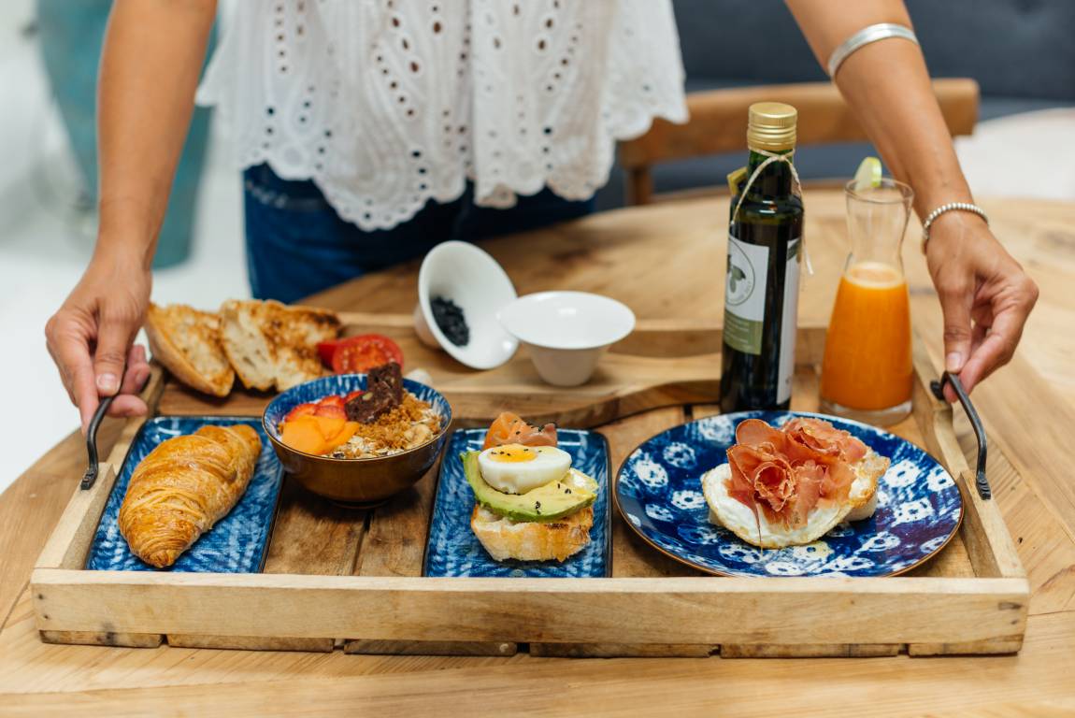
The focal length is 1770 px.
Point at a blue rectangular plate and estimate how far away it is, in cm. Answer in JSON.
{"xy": [223, 537], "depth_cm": 127.7}
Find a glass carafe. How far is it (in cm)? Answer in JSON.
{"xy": [872, 313], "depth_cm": 139.0}
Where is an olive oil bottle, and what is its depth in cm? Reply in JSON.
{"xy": [764, 267], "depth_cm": 131.9}
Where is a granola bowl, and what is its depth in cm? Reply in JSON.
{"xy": [365, 468], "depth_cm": 125.3}
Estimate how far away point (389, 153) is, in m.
1.62
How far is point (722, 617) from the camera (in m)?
1.16
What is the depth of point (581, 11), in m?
1.59
